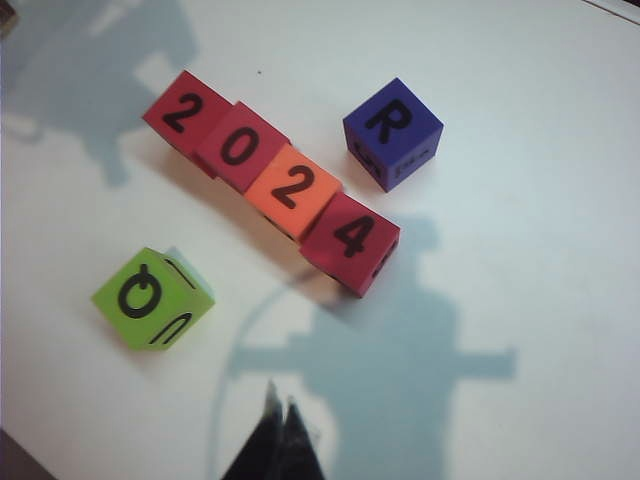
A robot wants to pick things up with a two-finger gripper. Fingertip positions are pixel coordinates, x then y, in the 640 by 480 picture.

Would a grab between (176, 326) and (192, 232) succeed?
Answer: No

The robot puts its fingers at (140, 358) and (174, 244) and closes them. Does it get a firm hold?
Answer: Yes

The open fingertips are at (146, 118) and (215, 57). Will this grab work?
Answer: No

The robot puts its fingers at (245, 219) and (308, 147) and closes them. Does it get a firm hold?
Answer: Yes

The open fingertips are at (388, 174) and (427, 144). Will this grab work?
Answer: No

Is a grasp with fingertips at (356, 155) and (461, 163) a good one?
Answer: No

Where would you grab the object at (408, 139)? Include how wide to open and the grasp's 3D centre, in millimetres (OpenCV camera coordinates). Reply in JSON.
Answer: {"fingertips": [[368, 93], [419, 188]], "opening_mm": 88, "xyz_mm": [52, -76, 349]}

